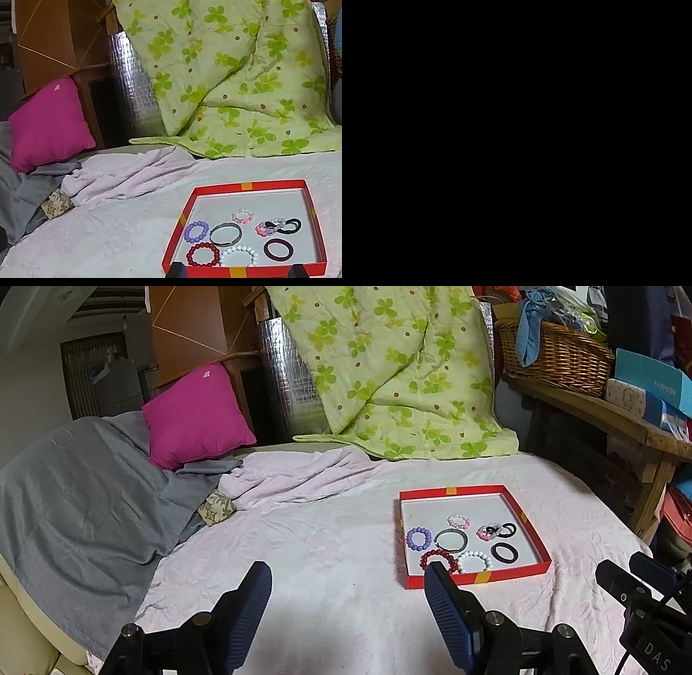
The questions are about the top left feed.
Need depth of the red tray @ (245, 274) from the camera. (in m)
approx. 0.330 meters

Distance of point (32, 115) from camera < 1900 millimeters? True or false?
true

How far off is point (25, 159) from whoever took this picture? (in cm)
approx. 91.6 centimeters

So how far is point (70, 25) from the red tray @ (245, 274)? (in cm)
approx. 119.5 centimeters

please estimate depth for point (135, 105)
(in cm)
approx. 130.0 centimeters

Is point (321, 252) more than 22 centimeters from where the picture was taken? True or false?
true

